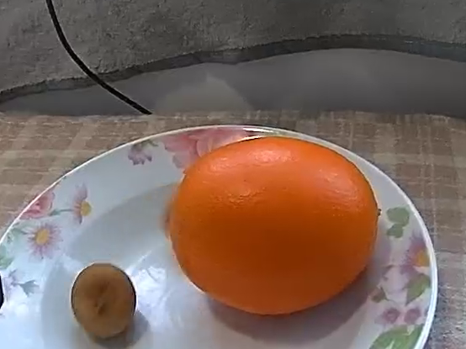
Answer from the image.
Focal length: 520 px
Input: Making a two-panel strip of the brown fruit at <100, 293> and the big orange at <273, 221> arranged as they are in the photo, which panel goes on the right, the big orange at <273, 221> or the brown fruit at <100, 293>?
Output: The big orange
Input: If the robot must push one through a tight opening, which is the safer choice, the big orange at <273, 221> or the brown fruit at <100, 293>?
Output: The brown fruit
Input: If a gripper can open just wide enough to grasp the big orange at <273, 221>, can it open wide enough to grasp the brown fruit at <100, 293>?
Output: Yes
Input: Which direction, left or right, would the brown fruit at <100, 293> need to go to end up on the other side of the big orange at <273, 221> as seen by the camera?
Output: Right
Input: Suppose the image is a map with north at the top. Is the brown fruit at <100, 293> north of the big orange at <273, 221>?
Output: No
